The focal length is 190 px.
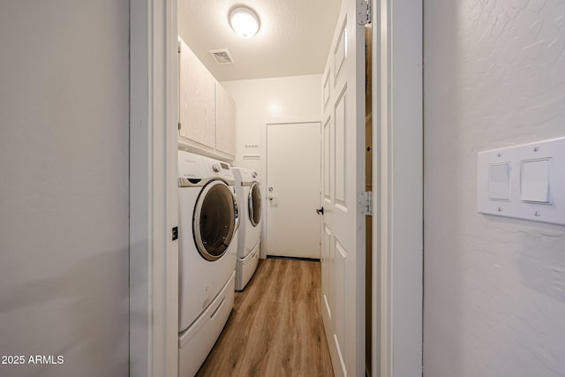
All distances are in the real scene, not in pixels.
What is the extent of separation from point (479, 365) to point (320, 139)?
91.5 inches

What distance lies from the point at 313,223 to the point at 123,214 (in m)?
2.14

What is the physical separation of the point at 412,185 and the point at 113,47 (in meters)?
1.03

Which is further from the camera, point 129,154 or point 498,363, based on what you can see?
point 129,154

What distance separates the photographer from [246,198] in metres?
1.87

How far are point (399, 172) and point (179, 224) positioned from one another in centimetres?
90

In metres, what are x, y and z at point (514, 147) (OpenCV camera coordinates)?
(0.38, -0.07, 0.30)

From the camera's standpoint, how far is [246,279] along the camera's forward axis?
1.88m

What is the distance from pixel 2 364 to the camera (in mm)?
390

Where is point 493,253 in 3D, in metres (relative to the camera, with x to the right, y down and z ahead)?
(0.40, 0.12, 0.35)

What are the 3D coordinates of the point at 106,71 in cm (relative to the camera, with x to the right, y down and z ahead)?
(-55, -37, 59)

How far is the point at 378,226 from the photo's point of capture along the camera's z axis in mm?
601

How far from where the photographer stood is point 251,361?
1.09 metres

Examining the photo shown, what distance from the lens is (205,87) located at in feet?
5.68

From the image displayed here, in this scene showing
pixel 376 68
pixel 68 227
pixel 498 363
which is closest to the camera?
pixel 498 363

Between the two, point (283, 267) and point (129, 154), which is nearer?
point (129, 154)

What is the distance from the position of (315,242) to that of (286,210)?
57 cm

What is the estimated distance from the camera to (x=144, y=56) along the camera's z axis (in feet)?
2.14

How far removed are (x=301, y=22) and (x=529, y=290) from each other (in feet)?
7.03

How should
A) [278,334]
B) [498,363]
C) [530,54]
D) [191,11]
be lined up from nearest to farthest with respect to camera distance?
1. [530,54]
2. [498,363]
3. [278,334]
4. [191,11]

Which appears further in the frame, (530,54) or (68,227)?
(68,227)

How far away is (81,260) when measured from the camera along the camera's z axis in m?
0.52

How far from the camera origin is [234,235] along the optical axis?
1376mm
